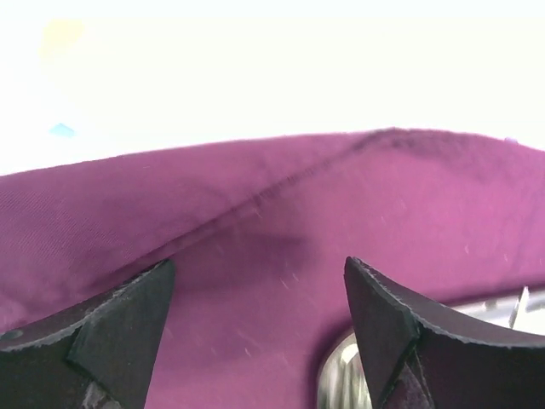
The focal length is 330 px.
Which is closer to the camera if you compare point (126, 393) and point (224, 282)? -> It looks like point (126, 393) is nearer.
Quick one: depth of point (482, 215)? -> It's roughly 8.1 inches from the lens.
Point (222, 115): more than 10 inches from the lens or not? -> Nope
how about point (255, 394), is it farther than 11 inches from the camera -> Nope
How far into the scene is point (192, 51), counting from the camera? -> 5.5 inches.
